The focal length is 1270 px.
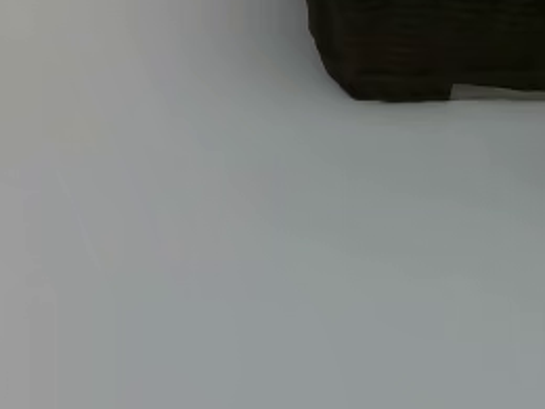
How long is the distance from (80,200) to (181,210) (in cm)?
4.0

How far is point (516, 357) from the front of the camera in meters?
0.45

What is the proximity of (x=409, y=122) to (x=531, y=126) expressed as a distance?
2.00 inches

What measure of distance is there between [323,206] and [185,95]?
0.09 m

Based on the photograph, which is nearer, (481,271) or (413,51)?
(481,271)

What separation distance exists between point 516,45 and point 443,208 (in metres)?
0.07

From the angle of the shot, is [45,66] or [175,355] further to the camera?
[45,66]

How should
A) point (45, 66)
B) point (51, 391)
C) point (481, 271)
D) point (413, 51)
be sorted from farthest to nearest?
point (45, 66), point (413, 51), point (481, 271), point (51, 391)

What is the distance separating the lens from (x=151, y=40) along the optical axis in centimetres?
56.8

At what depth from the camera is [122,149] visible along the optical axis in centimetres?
52.2

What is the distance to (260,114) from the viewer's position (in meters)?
0.54

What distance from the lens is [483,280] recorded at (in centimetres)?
47.4

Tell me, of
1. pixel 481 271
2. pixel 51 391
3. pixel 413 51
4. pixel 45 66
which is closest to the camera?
pixel 51 391

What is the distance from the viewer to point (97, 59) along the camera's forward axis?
559 mm

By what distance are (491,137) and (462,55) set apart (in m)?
0.04

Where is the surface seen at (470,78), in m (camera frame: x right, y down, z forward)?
(0.082, -0.052, 0.529)

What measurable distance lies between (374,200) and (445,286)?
1.98 inches

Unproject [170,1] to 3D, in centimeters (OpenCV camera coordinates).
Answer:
(-4.6, -9.2, 58.7)

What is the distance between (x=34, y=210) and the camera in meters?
0.50

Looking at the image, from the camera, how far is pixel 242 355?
45.1 centimetres

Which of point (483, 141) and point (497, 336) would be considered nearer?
point (497, 336)

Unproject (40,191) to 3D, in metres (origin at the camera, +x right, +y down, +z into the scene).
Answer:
(-0.091, -0.005, 0.506)

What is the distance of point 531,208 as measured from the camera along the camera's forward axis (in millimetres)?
500
